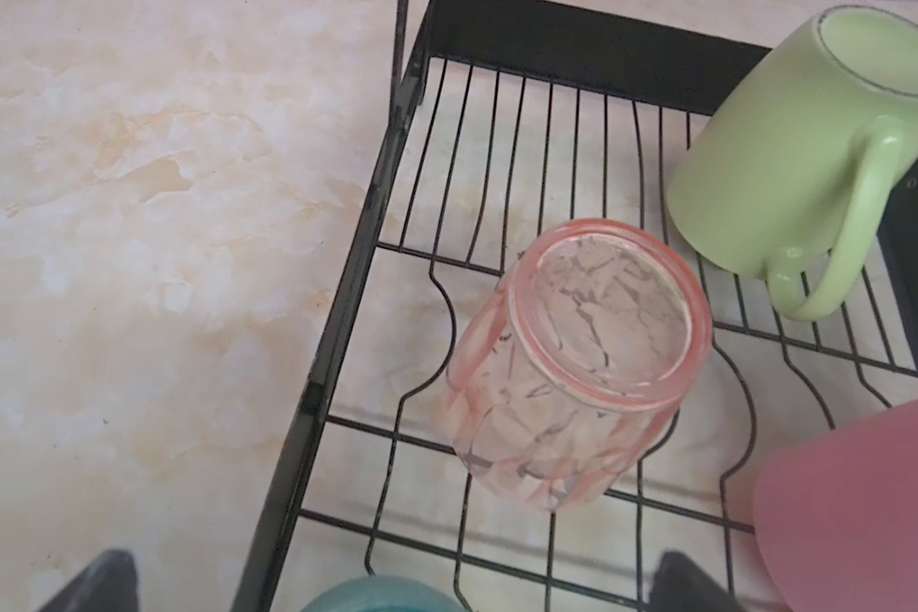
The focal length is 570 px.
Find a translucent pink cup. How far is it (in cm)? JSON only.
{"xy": [579, 354], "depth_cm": 17.3}
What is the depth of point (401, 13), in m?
0.186
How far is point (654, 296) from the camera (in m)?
0.184
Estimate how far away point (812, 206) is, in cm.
25.1
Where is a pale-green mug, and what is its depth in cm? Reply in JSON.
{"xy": [805, 149], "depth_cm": 24.1}
